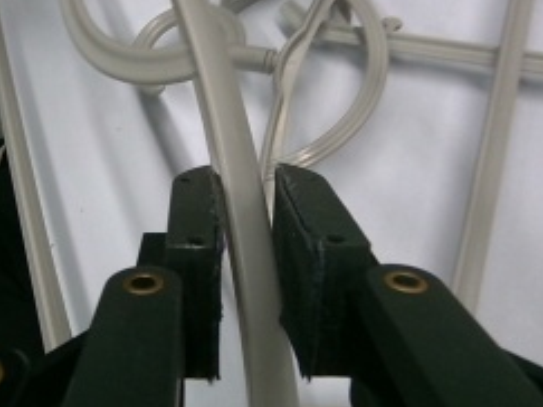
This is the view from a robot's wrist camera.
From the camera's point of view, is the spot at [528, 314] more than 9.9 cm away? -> yep
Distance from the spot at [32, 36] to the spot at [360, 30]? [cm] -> Best guess: 20.7 cm.
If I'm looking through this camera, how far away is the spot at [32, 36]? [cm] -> 29.5 cm from the camera.
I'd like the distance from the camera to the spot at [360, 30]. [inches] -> 10.0 in from the camera.
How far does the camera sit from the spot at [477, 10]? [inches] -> Somewhere near 10.5 in.
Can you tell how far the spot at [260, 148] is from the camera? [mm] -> Maybe 248 mm.
